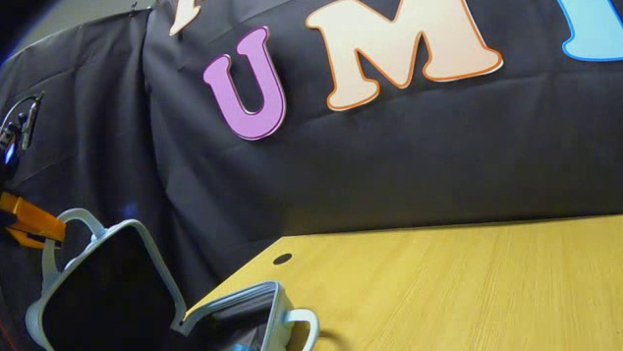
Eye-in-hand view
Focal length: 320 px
camera distance difference point <293, 47> vs point <604, 38>: 35.4cm
distance camera to point <305, 231>: 85.1cm
point <293, 47>–point <339, 78> distance: 16.3cm
